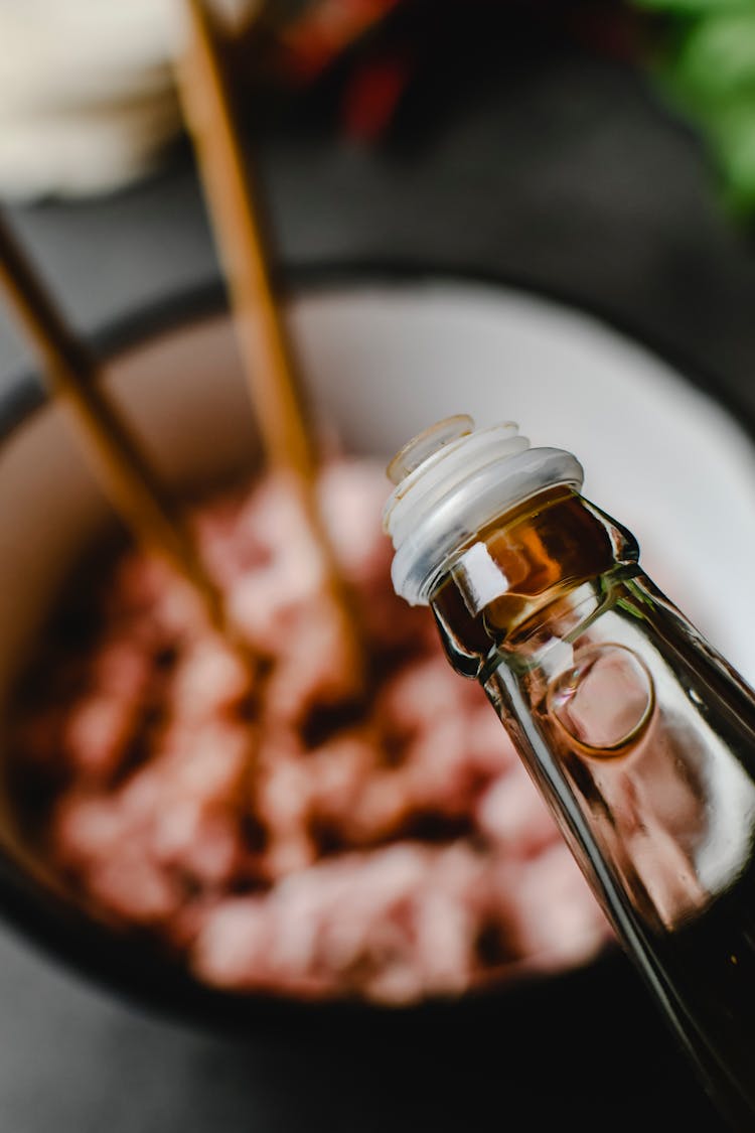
3D distance between the pink minced meat at (299, 773) and point (82, 794) (millimetres):
52
3D distance between the bottle opening at (460, 492) and the bottle neck at (525, 574) (millimetres):
16
3D distance between point (401, 934) and point (566, 479) (millimetres):
148
nearer the camera, the bottle opening at (460, 492) or the pink minced meat at (299, 773):
bottle opening
the bottle neck at (525, 574) observed depth (millimetres):
223
nearest to cam (point (82, 794)|point (661, 965)):
point (661, 965)
point (401, 934) depth (from camera) (millimetres):
339
